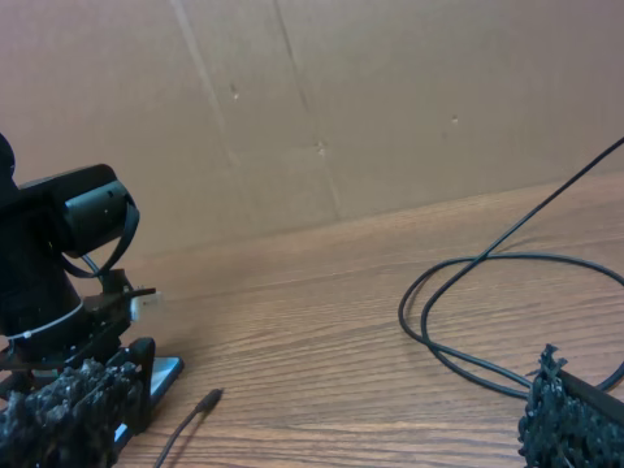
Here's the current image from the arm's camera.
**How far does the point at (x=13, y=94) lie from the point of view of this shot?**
0.702m

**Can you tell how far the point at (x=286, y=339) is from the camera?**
0.431m

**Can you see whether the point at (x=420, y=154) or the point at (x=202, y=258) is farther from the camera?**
the point at (x=202, y=258)

